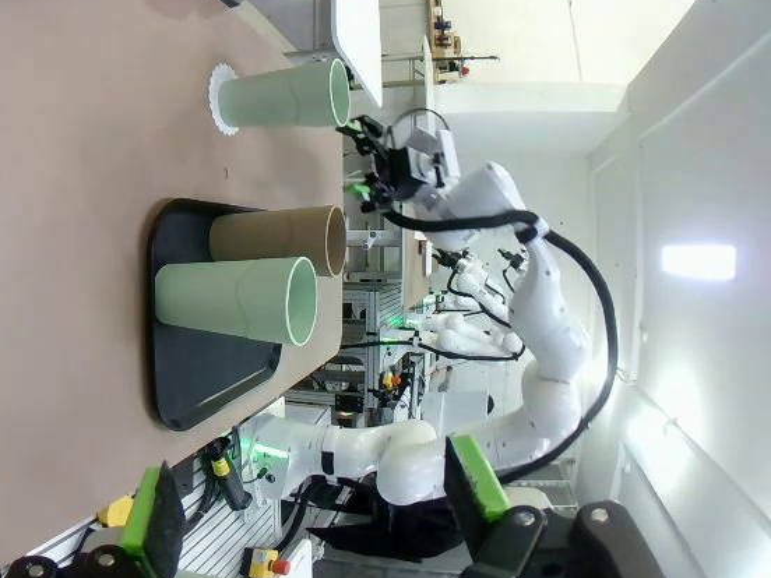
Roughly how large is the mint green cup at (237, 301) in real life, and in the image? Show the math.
Real size ≈ 16.2 cm
Edges: (155, 301), (316, 301)
Size in the image = 316 - 155 = 161 px
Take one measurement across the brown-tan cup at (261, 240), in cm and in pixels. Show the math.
Real size ≈ 16.4 cm
Edges: (210, 240), (345, 240)
Size in the image = 345 - 210 = 135 px
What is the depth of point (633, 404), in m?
3.414
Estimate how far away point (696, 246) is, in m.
2.643
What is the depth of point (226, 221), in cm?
60.5
